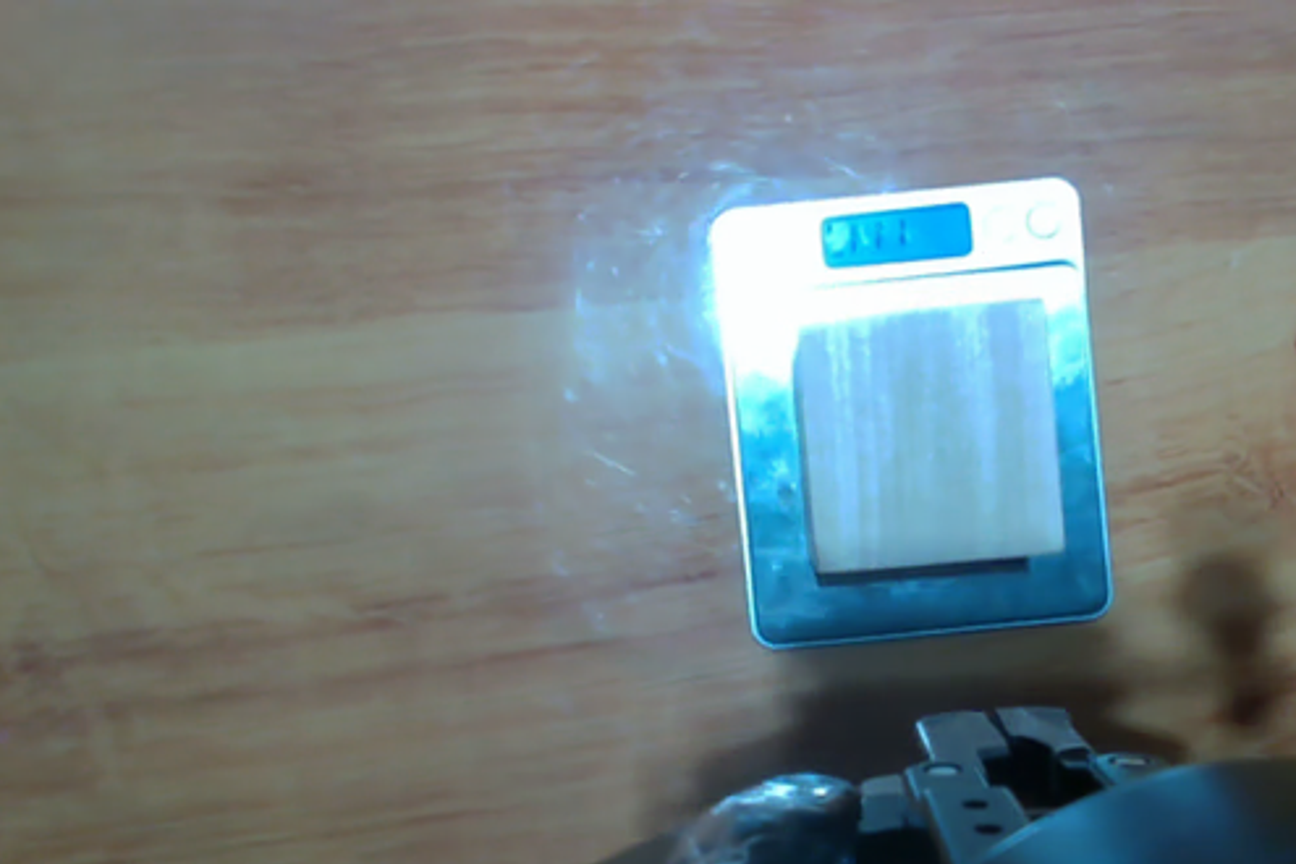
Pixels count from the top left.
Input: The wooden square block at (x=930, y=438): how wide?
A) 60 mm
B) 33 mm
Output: A
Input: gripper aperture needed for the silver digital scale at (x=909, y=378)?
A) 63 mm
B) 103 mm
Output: B
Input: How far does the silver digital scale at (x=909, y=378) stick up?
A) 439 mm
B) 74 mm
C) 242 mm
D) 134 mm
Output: B
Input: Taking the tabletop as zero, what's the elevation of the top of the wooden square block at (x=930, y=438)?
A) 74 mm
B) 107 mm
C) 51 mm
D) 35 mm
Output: A
